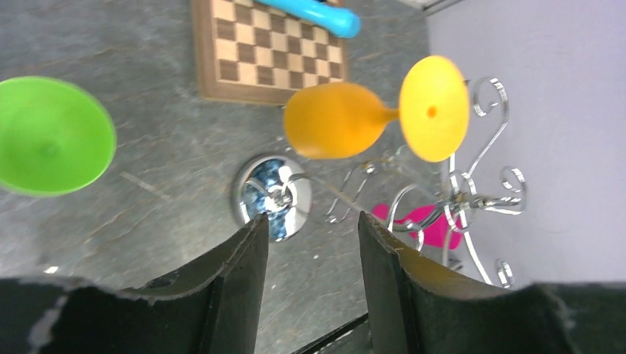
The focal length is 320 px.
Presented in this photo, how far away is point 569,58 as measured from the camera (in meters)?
0.675

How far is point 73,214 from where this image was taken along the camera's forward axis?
364 millimetres

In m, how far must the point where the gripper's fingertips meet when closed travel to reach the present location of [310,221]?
0.440

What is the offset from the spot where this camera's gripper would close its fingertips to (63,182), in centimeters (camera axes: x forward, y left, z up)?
(9.2, 19.2, 1.5)

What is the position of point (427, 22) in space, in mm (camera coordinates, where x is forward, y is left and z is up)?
(890, -307, 438)

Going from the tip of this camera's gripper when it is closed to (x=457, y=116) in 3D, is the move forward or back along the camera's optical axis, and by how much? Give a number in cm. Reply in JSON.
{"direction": "forward", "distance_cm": 9.7}

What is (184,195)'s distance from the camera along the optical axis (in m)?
0.444

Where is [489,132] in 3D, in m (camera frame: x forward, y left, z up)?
(0.814, -0.439, 0.118)

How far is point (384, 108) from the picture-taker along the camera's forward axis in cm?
28.1

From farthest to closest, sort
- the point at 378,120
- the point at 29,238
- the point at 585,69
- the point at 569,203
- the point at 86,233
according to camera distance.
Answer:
the point at 569,203
the point at 585,69
the point at 86,233
the point at 29,238
the point at 378,120

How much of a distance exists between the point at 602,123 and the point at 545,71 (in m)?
0.159

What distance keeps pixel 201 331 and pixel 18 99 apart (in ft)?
0.875

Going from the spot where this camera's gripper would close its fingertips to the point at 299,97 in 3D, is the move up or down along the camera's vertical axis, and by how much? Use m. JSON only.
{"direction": "up", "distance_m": 0.102}

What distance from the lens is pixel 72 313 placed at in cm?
3.3

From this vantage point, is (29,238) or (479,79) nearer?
(29,238)

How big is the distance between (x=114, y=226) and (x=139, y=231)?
0.028m

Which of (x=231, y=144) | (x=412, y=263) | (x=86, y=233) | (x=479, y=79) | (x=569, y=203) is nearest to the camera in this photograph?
(x=412, y=263)

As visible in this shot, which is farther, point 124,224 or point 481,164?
point 481,164

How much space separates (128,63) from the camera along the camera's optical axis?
404mm

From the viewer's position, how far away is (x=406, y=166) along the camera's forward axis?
2.546 feet

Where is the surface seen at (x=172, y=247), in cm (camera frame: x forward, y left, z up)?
(43.1, 19.8, -9.3)

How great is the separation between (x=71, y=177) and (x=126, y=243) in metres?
0.178

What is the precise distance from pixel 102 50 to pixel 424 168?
0.706m

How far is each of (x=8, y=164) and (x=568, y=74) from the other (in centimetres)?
90.8

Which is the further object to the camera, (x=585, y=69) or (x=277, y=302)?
(x=585, y=69)

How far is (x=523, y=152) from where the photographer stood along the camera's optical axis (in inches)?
30.08

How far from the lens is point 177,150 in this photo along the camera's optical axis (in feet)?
1.443
